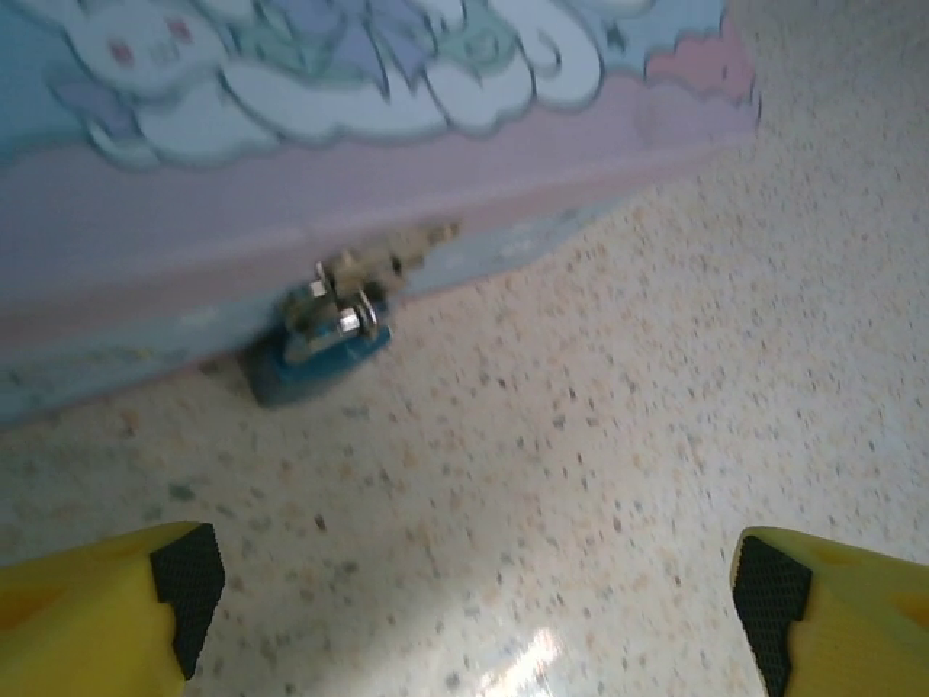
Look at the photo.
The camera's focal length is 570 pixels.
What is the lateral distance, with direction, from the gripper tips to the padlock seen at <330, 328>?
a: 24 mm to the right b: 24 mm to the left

b

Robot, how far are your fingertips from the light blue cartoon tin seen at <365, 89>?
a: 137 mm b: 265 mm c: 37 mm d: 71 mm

d

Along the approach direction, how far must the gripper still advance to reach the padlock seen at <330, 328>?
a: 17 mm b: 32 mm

a

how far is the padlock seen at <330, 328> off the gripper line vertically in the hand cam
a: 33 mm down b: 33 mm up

b

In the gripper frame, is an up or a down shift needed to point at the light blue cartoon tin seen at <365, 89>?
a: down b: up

b

